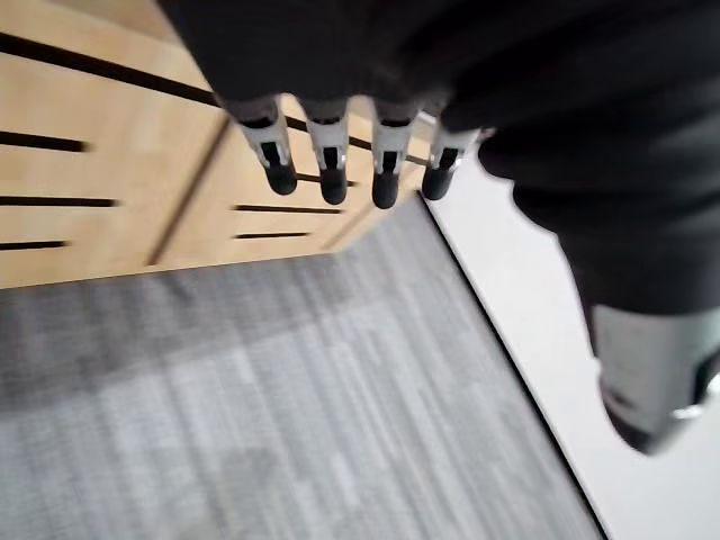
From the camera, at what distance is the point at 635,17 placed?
47 mm

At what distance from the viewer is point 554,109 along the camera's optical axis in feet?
0.204

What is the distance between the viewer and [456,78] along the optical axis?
0.198 ft

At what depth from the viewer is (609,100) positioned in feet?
0.193

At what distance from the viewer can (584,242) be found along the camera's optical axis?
86mm

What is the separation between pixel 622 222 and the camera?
0.076 metres

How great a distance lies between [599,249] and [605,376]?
0.240 ft

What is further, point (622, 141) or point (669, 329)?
point (669, 329)

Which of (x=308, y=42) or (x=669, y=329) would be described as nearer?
(x=308, y=42)

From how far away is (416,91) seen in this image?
0.213 feet

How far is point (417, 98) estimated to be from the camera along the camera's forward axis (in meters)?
0.067

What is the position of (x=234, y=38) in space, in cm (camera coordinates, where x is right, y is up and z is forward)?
(-2.4, 4.3, 6.1)

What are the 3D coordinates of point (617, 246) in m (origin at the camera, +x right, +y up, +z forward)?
(0.060, 0.008, 0.082)

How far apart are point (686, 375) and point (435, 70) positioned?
4.80 inches

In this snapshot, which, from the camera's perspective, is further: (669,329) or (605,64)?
(669,329)

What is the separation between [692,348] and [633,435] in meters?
0.069

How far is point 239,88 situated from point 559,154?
0.225 feet

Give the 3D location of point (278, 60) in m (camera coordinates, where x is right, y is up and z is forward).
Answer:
(-0.017, 0.042, 0.065)

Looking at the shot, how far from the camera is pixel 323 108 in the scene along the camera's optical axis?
0.331ft

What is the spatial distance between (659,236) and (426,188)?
115 mm

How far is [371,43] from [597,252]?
0.073 meters
